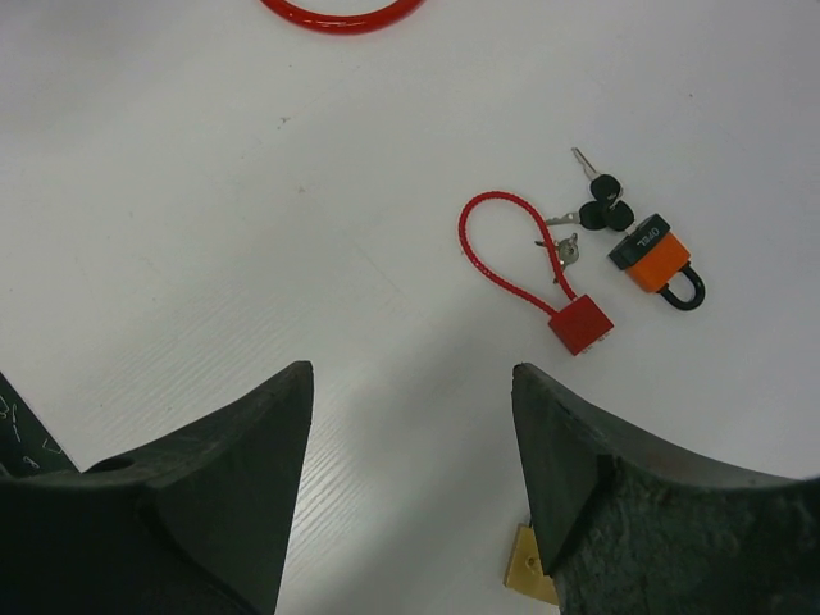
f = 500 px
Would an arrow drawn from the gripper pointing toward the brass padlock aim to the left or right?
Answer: right
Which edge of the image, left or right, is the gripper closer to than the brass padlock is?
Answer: left
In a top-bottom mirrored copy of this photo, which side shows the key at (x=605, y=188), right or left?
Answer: right
